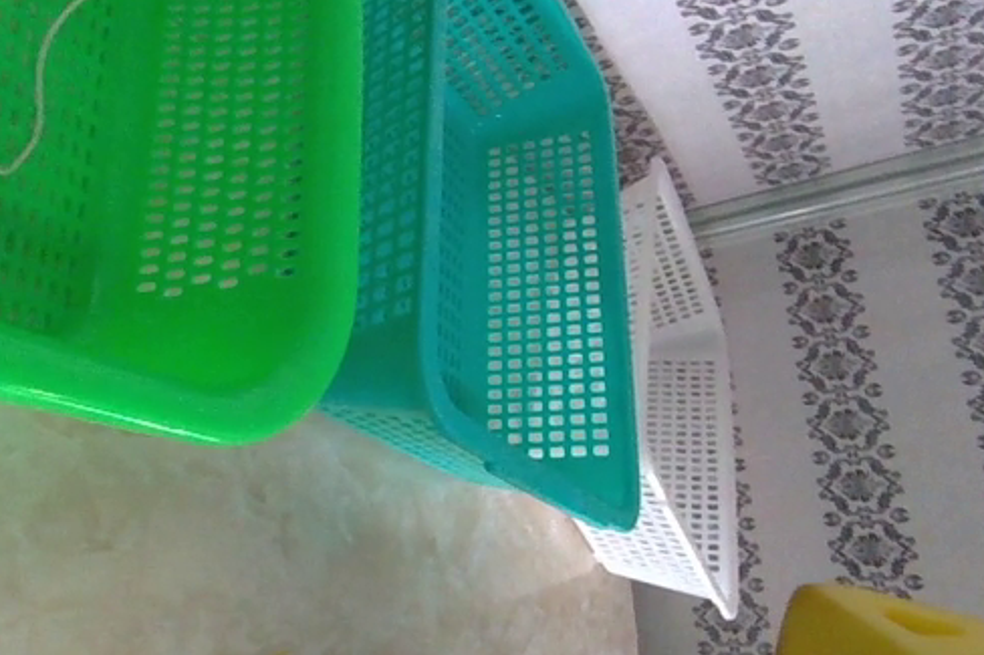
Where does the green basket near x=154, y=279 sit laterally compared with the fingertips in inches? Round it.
3 to the left

